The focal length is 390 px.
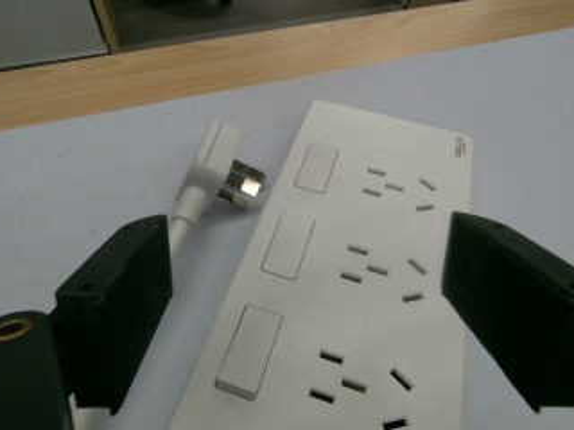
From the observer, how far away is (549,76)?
0.279 metres

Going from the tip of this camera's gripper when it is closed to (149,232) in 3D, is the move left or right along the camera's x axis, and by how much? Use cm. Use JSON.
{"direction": "left", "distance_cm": 3.5}

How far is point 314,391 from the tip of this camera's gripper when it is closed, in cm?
5.1

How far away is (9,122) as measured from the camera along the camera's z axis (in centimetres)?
25.2

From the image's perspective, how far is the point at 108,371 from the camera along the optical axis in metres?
0.069

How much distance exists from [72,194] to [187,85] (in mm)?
130

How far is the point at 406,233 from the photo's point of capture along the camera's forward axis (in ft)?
0.535

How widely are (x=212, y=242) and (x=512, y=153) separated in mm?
179

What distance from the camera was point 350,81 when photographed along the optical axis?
263 mm

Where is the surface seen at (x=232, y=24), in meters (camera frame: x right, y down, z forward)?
(-0.207, -0.719, 1.450)

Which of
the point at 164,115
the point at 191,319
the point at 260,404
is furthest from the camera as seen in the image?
the point at 164,115

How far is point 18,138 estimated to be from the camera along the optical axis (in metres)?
0.214

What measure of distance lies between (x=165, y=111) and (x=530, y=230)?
0.210 m

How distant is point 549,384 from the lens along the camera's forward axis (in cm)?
7.0

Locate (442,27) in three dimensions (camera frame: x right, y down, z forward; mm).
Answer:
(137, -166, 351)

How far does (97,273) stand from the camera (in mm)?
73

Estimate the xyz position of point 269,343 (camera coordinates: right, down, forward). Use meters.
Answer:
(-0.006, 0.043, 0.132)

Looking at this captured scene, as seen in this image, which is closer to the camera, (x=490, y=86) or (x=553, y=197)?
(x=553, y=197)

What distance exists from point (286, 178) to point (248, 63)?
0.167 m

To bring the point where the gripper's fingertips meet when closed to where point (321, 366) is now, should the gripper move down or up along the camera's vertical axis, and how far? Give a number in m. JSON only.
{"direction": "down", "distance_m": 0.043}

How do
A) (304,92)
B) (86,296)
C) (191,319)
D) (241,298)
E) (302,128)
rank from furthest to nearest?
(304,92)
(302,128)
(191,319)
(241,298)
(86,296)

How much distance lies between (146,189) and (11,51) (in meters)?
1.290

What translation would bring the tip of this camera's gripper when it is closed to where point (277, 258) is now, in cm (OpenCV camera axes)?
(-0.7, 1.0, 3.8)

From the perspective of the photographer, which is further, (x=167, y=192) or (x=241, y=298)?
(x=167, y=192)

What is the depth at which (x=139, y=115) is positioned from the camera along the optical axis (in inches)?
9.11

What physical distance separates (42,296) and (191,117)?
0.418ft
